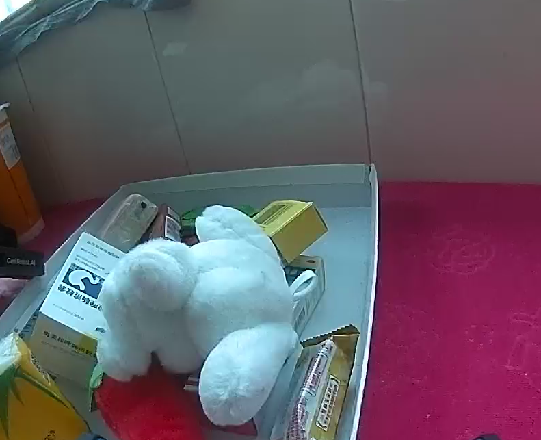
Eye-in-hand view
pixel (243, 135) camera range - 433 mm
farther from viewpoint pixel (380, 139) vs pixel (334, 411) - pixel (380, 139)
est. distance pixel (209, 315) to pixel (334, 411) - 71 mm
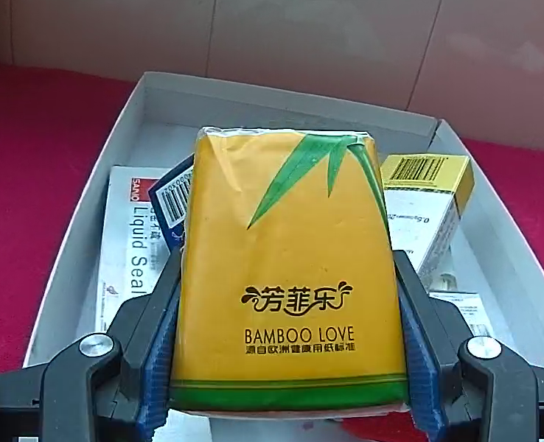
pixel (60, 65) camera range - 380 mm
farther from viewpoint pixel (122, 26) vs pixel (450, 383) - pixel (122, 26)
est. distance pixel (245, 214) to pixel (60, 65) - 367 mm
